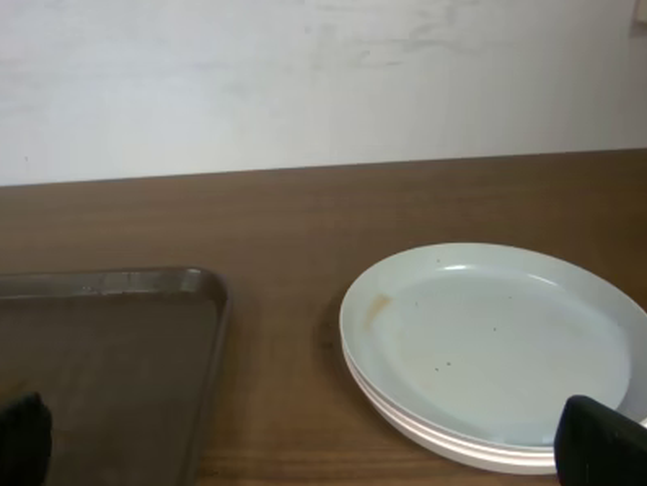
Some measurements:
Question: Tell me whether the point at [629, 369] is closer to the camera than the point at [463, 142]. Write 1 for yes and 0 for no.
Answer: 1

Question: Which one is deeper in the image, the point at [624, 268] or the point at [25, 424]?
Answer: The point at [624, 268].

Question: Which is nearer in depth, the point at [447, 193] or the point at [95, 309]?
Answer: The point at [95, 309].

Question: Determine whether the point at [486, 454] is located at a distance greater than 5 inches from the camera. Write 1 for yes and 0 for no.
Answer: 1

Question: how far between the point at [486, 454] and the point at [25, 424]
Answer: 9.2 inches.

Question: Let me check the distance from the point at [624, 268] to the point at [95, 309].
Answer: 16.1 inches.

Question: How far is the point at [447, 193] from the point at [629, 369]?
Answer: 10.3 inches.

